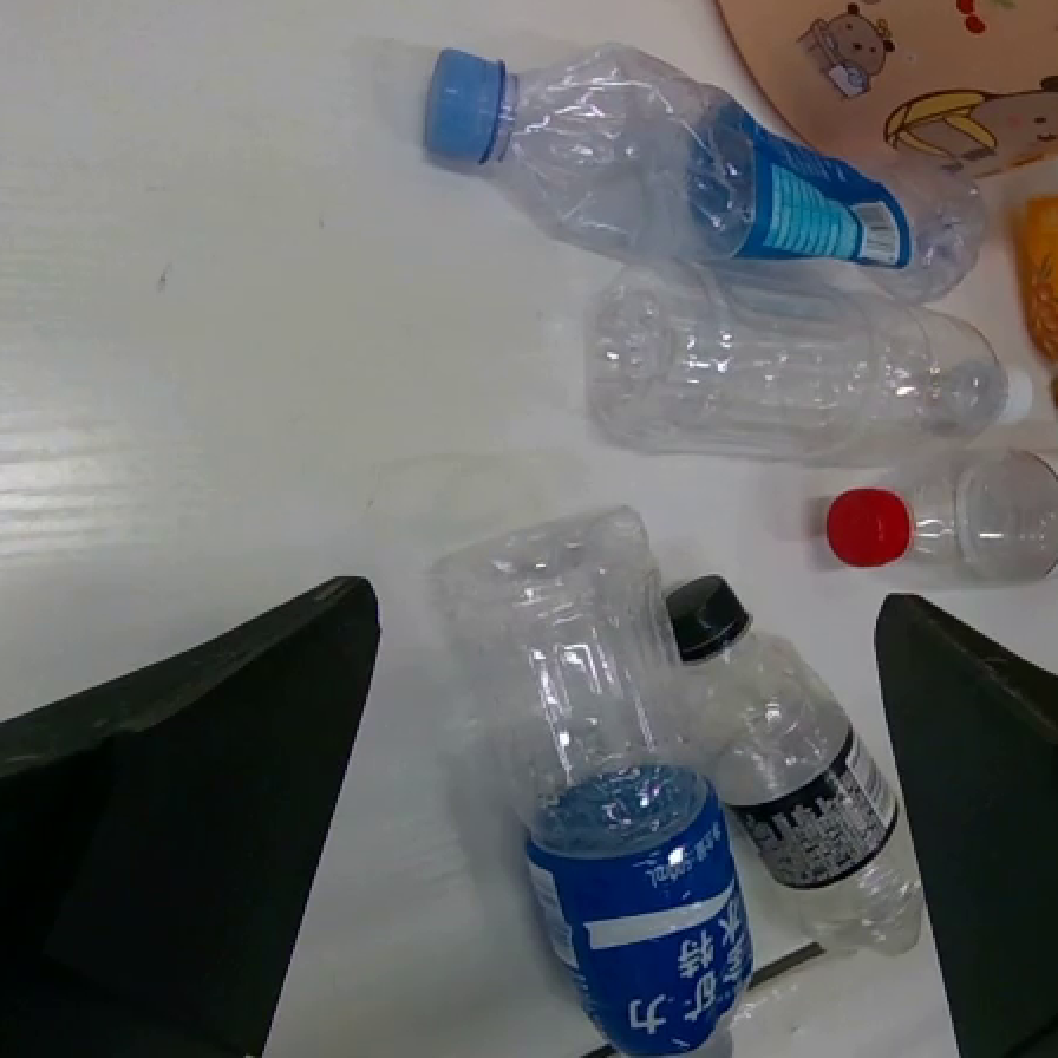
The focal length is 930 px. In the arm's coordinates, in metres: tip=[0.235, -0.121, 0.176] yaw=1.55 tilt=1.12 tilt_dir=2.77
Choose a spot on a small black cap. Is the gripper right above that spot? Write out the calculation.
Small black cap: at (709, 619)
Where the gripper would land: (335, 606)
Offset right in the picture ~ 0.115 m
Offset up in the picture ~ -0.004 m
Picture right, in the arm's axes = (cos(yaw), sin(yaw)) = (cos(1.55), sin(1.55)) = (0.021, 1.000)
Picture up, in the arm's axes = (-sin(yaw), cos(yaw)) = (-1.000, 0.021)
Move = offset right * picture right + offset up * picture up = 0.115 * (0.021, 1.000) + (-0.004) * (-1.000, 0.021) = (0.006, 0.115) m
Goal = tip + move = (0.235, -0.121) + (0.006, 0.115) = (0.241, -0.006) m
Distance to move = sqrt(0.006**2 + 0.115**2) = 0.115 m
Lined up (within 0.02 m)? 0.115 >= 0.02, so no
